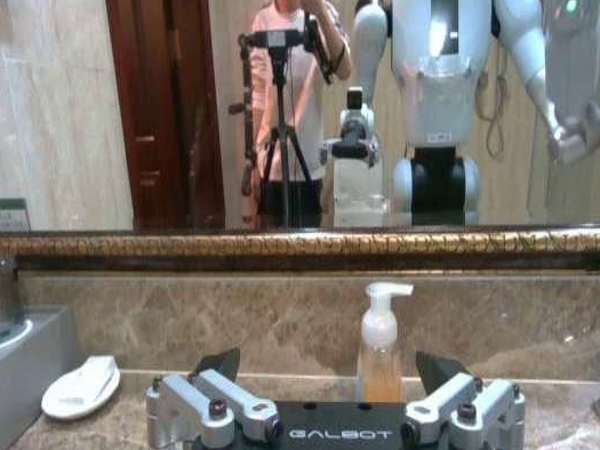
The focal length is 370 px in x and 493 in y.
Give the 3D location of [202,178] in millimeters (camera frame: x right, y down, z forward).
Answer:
(-516, -183, 1988)

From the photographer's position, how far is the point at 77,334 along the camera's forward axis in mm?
639

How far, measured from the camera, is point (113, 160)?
118.7 cm

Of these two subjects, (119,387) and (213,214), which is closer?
(119,387)

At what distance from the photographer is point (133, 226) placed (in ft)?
4.157

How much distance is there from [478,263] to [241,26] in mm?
1738

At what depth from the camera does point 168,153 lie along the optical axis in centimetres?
197.6

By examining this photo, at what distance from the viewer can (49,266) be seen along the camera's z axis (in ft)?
2.041

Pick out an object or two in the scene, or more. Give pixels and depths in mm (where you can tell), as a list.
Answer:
- mirror (282, 96)
- soap dispenser (380, 342): 451 mm
- white soap dish (80, 387): 564 mm

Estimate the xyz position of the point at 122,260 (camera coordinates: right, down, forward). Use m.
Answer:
(-0.285, 0.044, 0.602)

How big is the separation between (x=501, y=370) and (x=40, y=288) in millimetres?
753

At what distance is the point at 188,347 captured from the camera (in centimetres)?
61.8

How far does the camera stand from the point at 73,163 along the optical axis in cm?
102.1

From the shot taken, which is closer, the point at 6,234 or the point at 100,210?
the point at 6,234

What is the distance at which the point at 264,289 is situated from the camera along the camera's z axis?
0.583 m

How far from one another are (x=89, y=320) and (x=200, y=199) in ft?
4.619

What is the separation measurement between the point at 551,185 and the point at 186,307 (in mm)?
2559

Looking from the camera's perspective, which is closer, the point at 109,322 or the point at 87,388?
the point at 87,388
